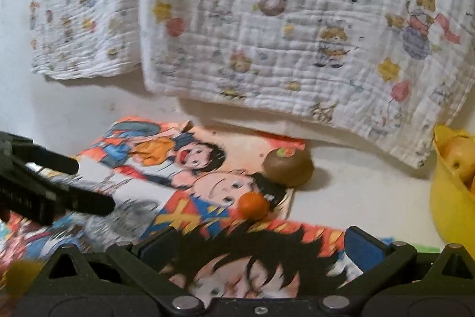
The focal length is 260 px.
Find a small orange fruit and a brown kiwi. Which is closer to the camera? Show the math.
Small orange fruit: pixel (254, 205), depth ≈ 27.1 cm
Brown kiwi: pixel (288, 167), depth ≈ 31.0 cm
Compare the depths: 27.1 < 31.0
Closer: small orange fruit
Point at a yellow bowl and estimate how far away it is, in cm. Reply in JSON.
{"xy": [461, 222], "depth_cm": 20.0}
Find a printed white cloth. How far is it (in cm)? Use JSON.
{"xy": [276, 33], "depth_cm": 29.3}
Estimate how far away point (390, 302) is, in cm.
5.2
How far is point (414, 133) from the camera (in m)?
0.30
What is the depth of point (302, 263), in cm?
23.4
